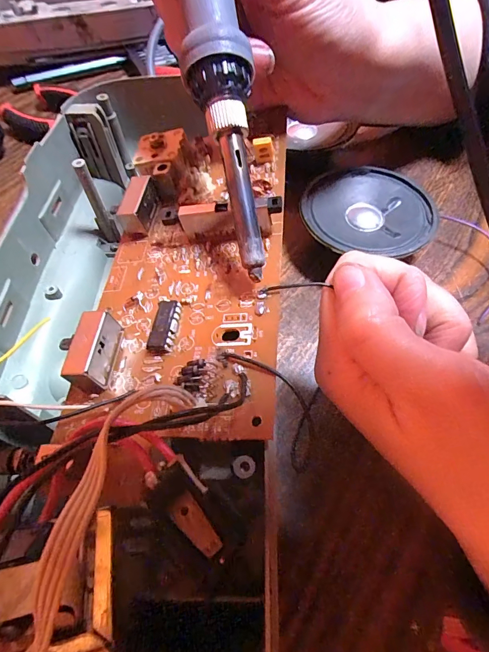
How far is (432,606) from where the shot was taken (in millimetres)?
124

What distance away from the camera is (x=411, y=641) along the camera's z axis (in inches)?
4.72

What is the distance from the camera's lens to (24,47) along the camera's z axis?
320 mm

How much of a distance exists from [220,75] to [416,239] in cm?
12.9

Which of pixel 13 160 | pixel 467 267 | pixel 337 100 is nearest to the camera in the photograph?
pixel 337 100

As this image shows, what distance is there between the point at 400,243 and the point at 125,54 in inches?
12.27

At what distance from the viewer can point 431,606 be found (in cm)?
12.4

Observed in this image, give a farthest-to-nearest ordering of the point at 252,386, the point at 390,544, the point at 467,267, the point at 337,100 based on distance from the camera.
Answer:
the point at 467,267
the point at 337,100
the point at 390,544
the point at 252,386

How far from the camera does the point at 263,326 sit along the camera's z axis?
0.120 m

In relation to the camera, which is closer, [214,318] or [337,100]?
[214,318]

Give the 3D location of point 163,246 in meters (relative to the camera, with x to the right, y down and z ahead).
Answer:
(-0.032, -0.032, 0.151)

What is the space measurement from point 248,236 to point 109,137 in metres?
0.157

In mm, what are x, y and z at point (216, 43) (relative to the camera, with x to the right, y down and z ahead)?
(-8, -83, 112)

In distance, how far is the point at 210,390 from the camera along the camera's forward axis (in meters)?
0.111

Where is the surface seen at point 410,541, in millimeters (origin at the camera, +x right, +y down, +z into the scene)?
(63, 82, 136)

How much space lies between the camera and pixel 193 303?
13.2cm

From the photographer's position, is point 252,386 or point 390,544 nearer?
point 252,386

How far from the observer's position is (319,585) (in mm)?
130

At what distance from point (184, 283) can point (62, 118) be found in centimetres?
14.3

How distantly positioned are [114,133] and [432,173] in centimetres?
21.3

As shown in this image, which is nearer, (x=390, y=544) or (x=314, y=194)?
(x=390, y=544)

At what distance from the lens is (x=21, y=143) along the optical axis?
0.944 ft

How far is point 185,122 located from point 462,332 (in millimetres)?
227
